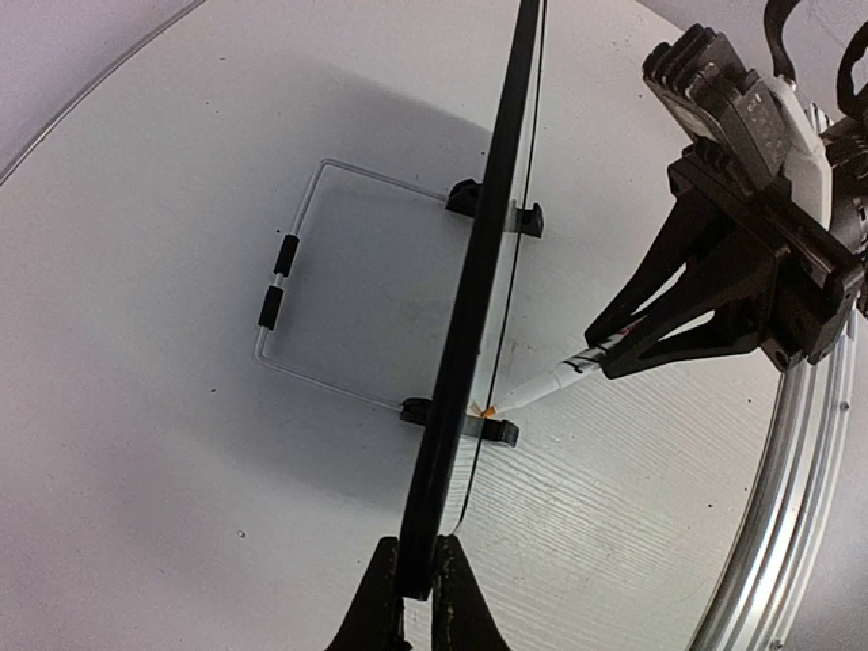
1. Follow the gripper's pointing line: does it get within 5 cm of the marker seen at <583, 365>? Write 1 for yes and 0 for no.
0
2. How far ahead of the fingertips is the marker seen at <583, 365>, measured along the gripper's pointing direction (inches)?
3.7 in
